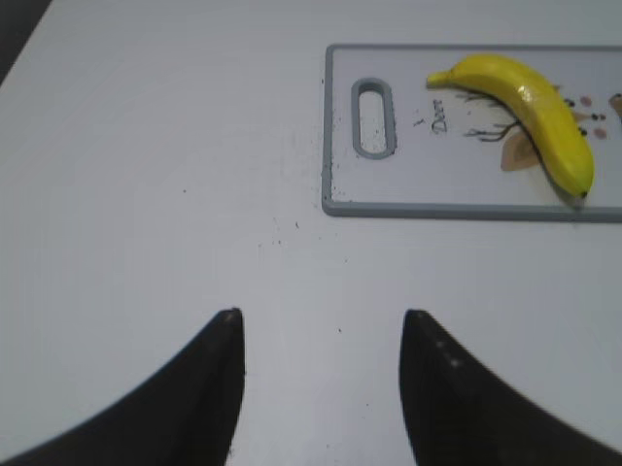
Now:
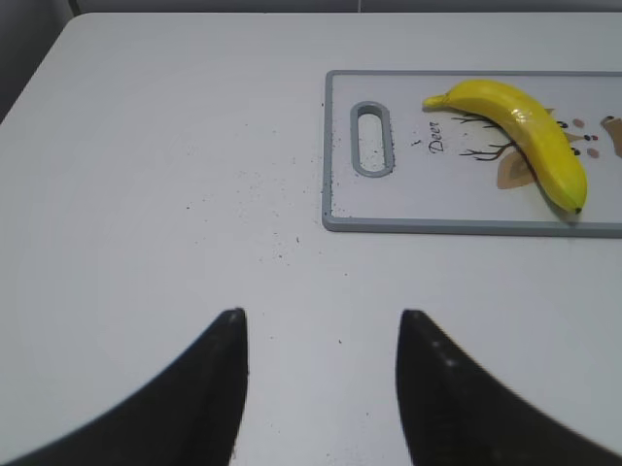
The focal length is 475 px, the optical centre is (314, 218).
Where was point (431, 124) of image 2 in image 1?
[435, 102]
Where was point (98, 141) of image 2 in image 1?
[91, 120]
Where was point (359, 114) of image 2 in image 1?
[360, 91]
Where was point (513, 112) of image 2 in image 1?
[519, 90]
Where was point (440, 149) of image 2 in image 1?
[444, 128]
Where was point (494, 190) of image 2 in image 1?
[498, 173]
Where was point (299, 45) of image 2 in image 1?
[298, 16]
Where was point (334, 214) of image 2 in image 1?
[334, 198]
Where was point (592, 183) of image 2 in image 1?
[599, 165]
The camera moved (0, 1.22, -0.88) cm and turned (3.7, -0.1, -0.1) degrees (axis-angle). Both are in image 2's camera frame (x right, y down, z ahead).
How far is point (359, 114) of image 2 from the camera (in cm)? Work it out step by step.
In image 1: (360, 91)
Lens distortion: small
Without the rotation = (360, 91) rotated by (-3.7, 0.1, 0.1) degrees = (360, 123)
Disparity in y = 123 - 114 = 9 px, too small to triangulate
Depth ≈ 50.0 cm
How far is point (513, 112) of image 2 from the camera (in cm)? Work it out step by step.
In image 1: (519, 90)
Lens distortion: small
Without the rotation = (519, 90) rotated by (-3.7, 0.1, 0.1) degrees = (517, 123)
Disparity in y = 123 - 112 = 11 px
Pixels from centre = 123 - 218 = -95 px
Depth = (focal length * move down - pixels from centre * move ahead) / disparity = (475 * 1.22 - (-95) * (-0.88)) / 11 = (579.5 - 83.6) / 11 = 495.9 / 11 = 45.1 cm
